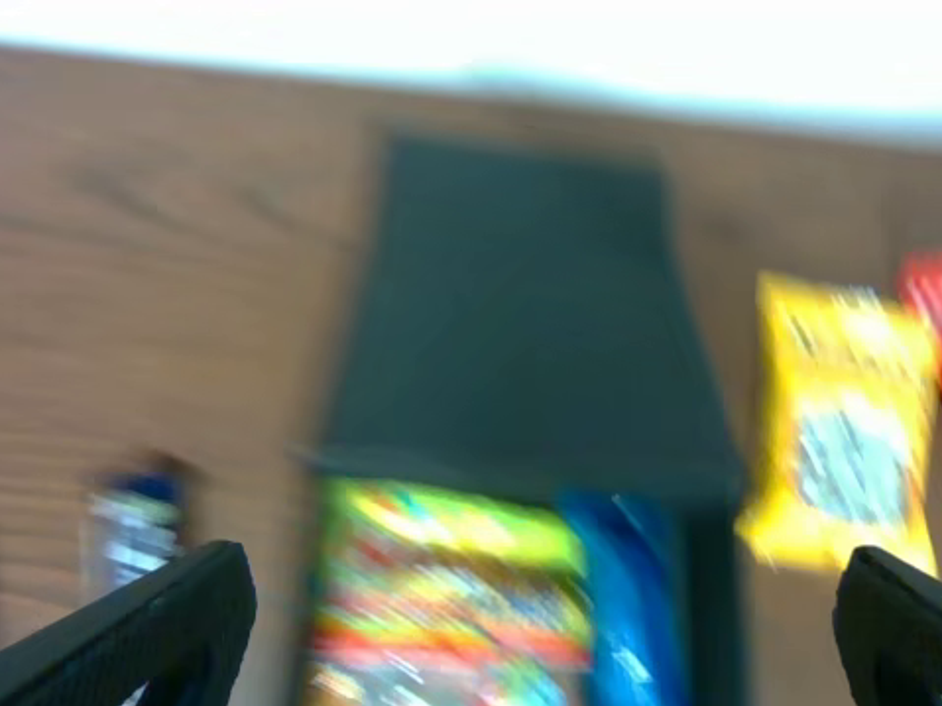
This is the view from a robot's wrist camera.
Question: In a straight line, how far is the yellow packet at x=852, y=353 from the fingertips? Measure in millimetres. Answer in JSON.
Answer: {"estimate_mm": 357}

